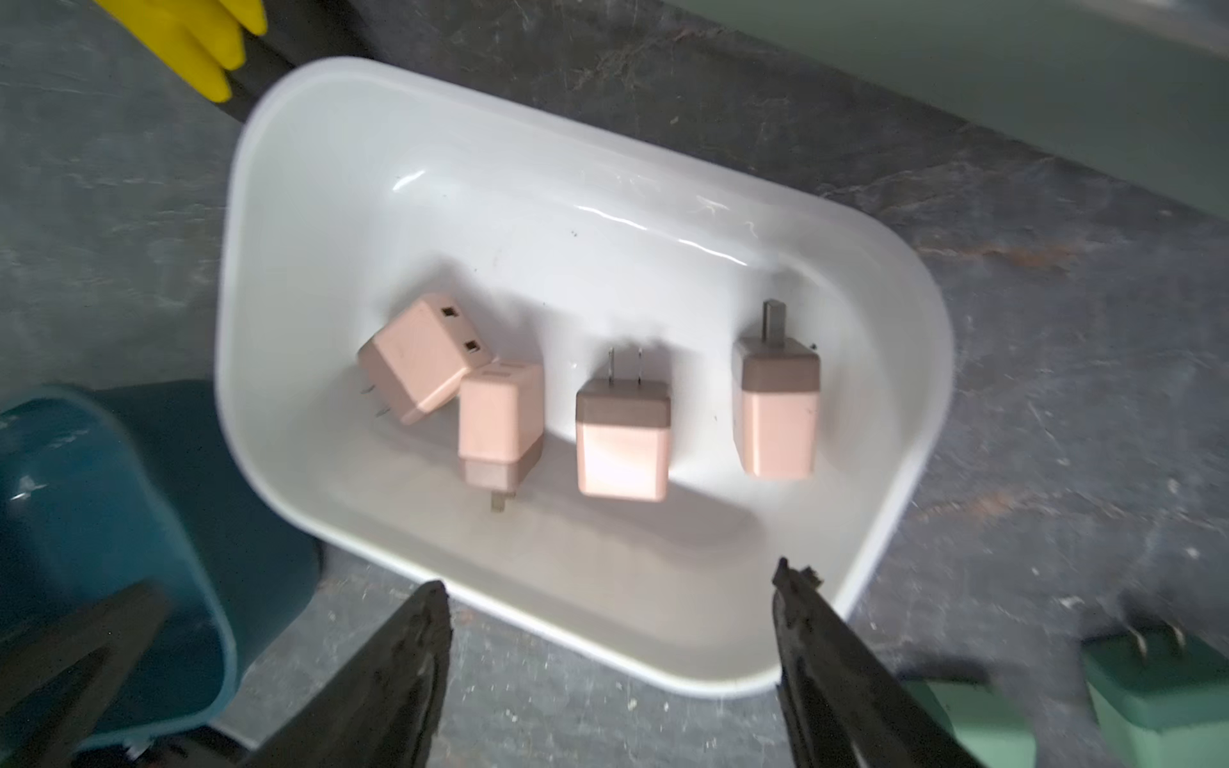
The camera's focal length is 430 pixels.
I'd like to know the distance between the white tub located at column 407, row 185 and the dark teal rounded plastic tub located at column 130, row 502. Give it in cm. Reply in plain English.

Somewhere around 28.0 cm.

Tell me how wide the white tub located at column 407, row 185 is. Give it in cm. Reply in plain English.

About 16.1 cm across.

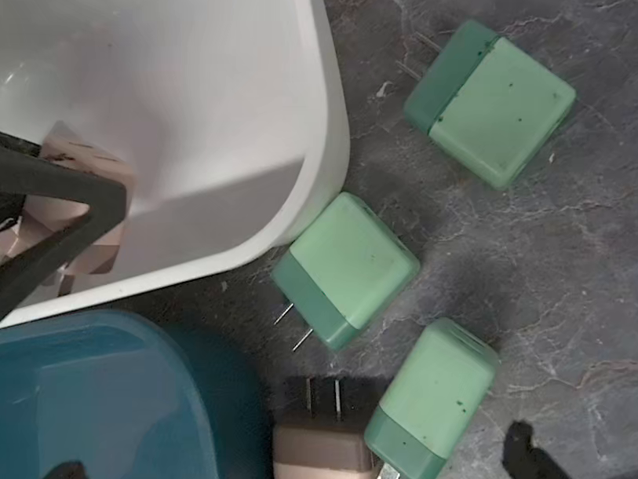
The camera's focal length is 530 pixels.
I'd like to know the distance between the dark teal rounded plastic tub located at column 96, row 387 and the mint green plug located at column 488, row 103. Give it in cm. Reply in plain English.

Somewhere around 23.6 cm.

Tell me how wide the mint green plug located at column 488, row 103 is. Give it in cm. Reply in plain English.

About 4.7 cm across.

